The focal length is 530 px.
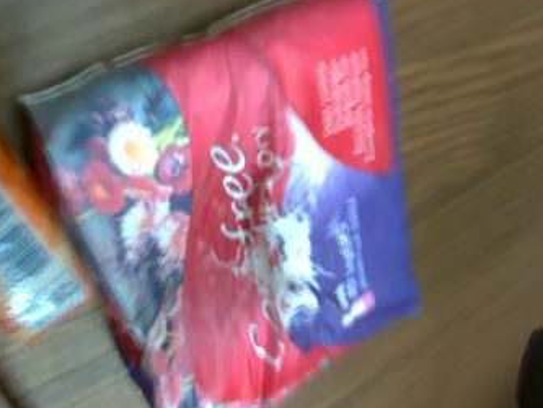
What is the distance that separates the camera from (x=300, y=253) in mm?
174

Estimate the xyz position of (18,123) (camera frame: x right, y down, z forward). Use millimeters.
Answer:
(-83, -26, 167)

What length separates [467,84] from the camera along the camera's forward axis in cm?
26.8

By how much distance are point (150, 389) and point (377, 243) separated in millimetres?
91

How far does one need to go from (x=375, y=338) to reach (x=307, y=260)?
0.442ft

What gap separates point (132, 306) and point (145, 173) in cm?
3.8

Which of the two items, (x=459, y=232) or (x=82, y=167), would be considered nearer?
(x=82, y=167)

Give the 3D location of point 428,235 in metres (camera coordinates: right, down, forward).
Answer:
(0.082, 0.016, 0.288)

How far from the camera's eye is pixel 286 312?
0.581 ft

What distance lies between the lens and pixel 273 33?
5.97 inches

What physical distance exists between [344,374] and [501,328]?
0.125 m

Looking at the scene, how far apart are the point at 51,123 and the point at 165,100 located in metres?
0.030

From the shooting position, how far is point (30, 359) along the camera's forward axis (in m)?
0.195

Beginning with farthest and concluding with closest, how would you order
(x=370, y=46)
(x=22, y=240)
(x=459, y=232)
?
(x=459, y=232)
(x=370, y=46)
(x=22, y=240)

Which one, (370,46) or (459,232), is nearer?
(370,46)

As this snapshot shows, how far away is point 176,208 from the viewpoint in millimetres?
144

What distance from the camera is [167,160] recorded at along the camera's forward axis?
14.0 cm

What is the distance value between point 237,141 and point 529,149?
224 mm

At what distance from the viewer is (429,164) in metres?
0.272

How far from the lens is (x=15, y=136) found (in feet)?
0.550

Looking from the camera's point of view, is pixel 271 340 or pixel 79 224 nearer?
pixel 79 224

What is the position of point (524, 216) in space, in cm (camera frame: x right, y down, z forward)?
(15.0, 0.7, 32.7)

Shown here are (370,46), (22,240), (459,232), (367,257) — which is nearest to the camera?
(22,240)
